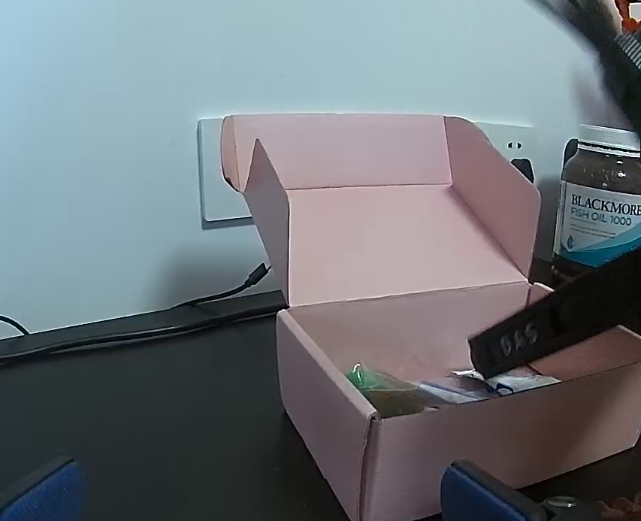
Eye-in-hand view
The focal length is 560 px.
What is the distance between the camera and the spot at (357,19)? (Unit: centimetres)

The camera is 51.8 cm from the spot at (357,19).

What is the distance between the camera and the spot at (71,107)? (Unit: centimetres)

The camera is 40.8 cm from the spot at (71,107).

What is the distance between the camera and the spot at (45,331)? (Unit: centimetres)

The camera is 40.8 cm from the spot at (45,331).

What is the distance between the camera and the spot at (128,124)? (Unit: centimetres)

The camera is 43.4 cm from the spot at (128,124).

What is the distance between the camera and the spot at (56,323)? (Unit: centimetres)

The camera is 43.1 cm from the spot at (56,323).

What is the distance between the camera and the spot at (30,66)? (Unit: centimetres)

The camera is 38.4 cm from the spot at (30,66).

